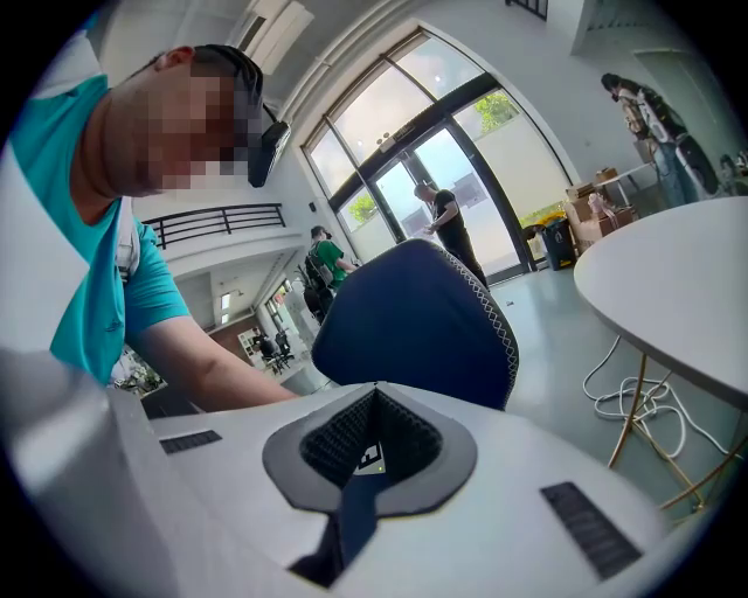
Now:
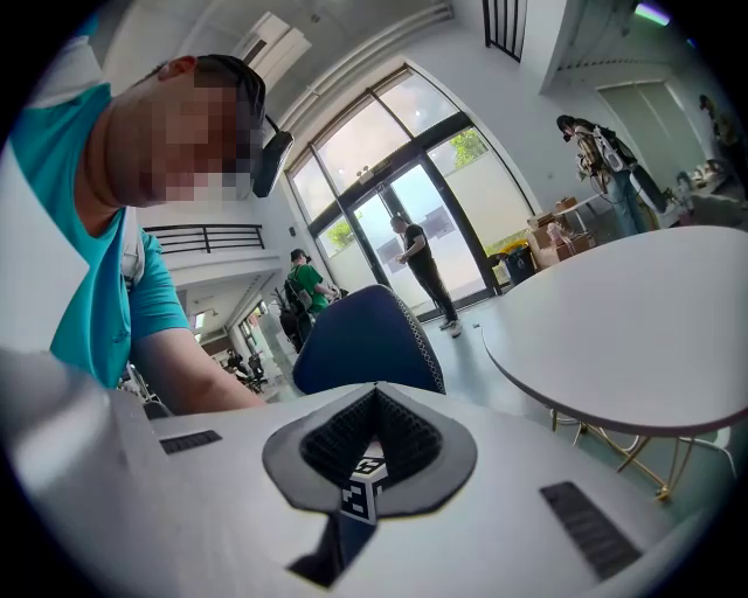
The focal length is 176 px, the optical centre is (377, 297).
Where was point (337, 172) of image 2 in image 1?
[355, 143]
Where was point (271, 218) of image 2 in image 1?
[290, 196]
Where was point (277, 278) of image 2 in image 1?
[300, 255]
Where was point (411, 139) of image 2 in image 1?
[435, 102]
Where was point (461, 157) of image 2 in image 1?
[487, 123]
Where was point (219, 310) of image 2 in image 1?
[244, 290]
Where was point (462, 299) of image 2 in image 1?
[494, 274]
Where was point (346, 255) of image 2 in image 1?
[369, 228]
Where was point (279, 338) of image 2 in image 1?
[304, 314]
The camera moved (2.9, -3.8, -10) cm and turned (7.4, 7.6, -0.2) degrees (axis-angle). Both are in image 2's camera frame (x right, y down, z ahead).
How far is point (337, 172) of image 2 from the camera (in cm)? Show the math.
Match in image 1: (355, 143)
Lens distortion: too large to triangulate
Depth by eye ≈ 283.0 cm
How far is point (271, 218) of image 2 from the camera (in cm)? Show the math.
Match in image 1: (290, 196)
Lens distortion: too large to triangulate
Depth by eye ≈ 332.2 cm
